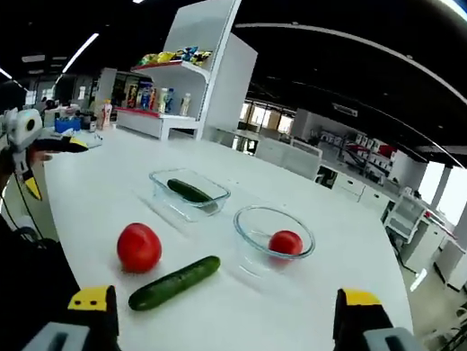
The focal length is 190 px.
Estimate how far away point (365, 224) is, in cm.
67.8
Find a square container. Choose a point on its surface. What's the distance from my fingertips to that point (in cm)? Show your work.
Where the fingertips would meet: pixel (244, 276), depth ≈ 12.8 cm
Square container: pixel (193, 211), depth ≈ 45.7 cm
Ahead = object depth - fingertip depth = 45.7 - 12.8 = 32.9 cm
Right of the fingertips ≈ -9.8 cm
Down from the fingertips ≈ -2.5 cm
Distance = sqrt(ahead^2 + right^2 + down^2) = sqrt(32.9^2 + (-9.8)^2 + (-2.5)^2) = 34.4 cm
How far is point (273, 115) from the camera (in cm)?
628.7
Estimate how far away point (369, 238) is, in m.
0.565
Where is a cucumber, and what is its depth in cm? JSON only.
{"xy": [151, 295], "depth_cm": 20.1}
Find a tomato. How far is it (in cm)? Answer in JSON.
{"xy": [139, 248], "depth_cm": 23.7}
